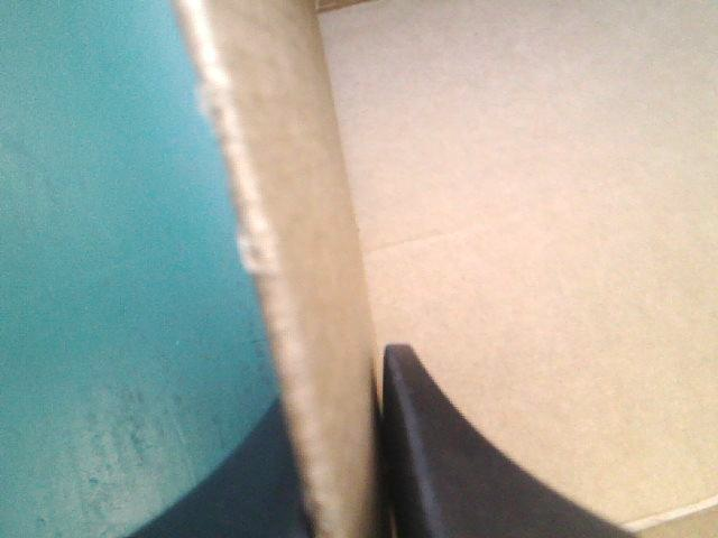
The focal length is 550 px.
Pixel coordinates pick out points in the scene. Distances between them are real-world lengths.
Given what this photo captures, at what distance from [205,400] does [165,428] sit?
23 mm

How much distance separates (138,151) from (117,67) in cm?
4.6

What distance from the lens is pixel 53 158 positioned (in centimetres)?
28.1

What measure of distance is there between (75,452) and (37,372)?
42mm

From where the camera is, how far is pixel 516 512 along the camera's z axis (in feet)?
0.20

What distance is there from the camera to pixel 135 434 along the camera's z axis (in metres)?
0.27

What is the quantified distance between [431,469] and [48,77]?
0.961ft

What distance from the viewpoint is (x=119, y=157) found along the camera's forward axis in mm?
281

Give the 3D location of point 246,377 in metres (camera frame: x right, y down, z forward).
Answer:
(-0.052, 0.066, 0.268)

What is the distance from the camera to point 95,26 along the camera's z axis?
0.949 ft

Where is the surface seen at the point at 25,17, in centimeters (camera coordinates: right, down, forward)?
(-17.0, -11.6, 29.0)

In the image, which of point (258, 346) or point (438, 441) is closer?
point (438, 441)

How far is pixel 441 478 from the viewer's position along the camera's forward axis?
70 millimetres

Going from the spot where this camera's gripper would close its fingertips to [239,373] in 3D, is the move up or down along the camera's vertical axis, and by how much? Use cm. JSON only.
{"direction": "down", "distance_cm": 3.2}

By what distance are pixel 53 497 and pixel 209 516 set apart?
0.825ft

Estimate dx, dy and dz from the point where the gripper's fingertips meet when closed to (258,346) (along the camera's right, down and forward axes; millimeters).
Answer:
(-48, 20, 149)

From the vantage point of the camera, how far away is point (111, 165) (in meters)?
0.28

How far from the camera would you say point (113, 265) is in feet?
0.90

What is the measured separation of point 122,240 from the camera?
0.28m

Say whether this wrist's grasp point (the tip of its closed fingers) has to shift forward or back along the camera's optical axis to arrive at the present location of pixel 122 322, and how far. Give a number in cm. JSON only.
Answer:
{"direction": "forward", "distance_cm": 15.1}

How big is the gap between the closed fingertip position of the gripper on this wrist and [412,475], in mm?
46

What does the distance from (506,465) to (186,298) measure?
0.737ft

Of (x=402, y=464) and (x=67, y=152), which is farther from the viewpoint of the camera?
(x=67, y=152)

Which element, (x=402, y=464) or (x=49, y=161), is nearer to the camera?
(x=402, y=464)

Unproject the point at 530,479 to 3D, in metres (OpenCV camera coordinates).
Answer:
(0.022, 0.029, 0.069)
